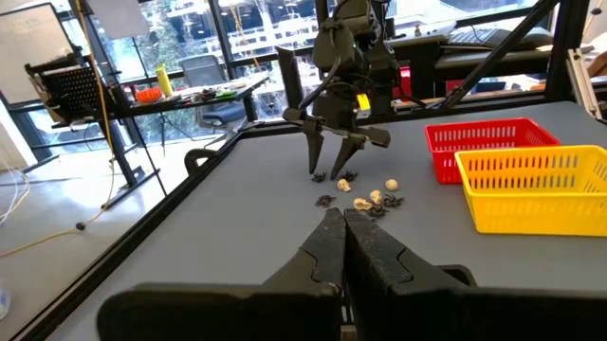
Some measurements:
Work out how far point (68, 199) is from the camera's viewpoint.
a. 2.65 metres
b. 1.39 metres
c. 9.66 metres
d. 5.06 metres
a. 2.65 metres
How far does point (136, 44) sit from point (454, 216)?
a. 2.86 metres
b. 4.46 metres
a. 2.86 metres
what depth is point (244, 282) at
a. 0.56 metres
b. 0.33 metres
b. 0.33 metres
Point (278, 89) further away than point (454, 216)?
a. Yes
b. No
a. Yes
